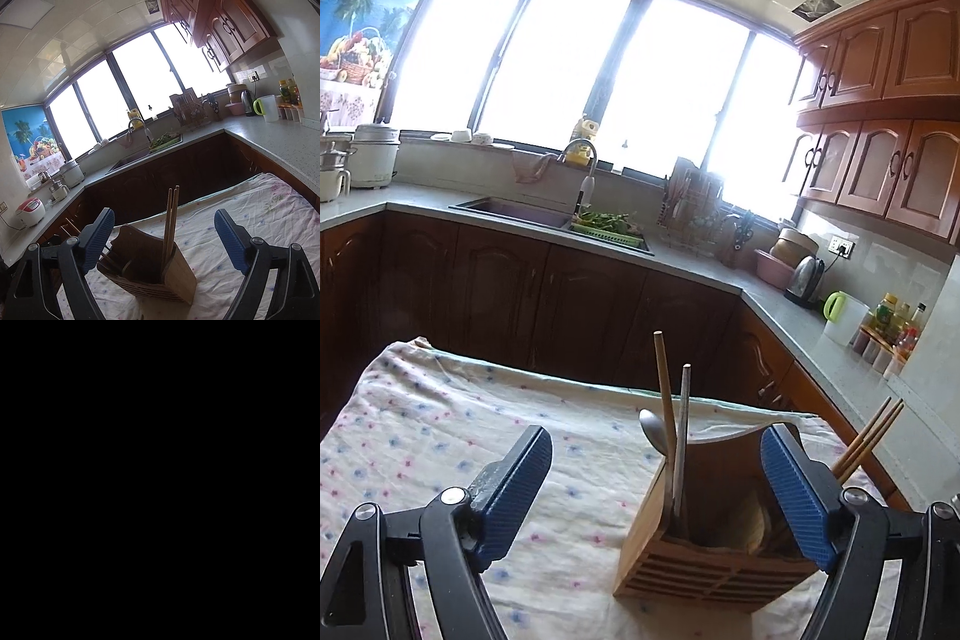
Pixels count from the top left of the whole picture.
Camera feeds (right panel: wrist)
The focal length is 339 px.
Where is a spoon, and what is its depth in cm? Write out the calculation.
Position in the image: (654, 430)
Edges: (646, 409), (662, 454)
Size in pixels = sqrt((662 - 646)**2 + (454 - 409)**2) = 48 px
True size ~ 3.0 cm
Distance = focal length * true size / size in pixels = 339 * 3.0 / 48 = 21.2 cm
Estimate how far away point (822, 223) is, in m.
1.631
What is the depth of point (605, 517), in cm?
30.3
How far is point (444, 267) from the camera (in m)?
1.054
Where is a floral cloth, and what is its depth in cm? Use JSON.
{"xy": [421, 435], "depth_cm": 29.8}
